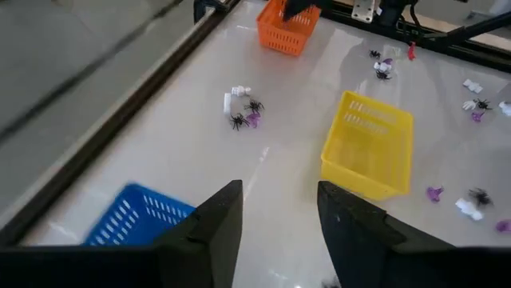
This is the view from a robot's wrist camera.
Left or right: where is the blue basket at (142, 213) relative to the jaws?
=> left
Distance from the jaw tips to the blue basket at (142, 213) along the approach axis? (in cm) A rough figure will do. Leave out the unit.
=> 16
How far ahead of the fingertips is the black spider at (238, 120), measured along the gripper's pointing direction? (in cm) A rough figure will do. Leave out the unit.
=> 31
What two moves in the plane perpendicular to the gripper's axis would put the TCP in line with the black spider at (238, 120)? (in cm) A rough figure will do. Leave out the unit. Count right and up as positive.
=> -4, -5
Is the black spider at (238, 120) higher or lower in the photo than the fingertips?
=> higher
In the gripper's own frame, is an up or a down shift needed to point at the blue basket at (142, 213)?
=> down
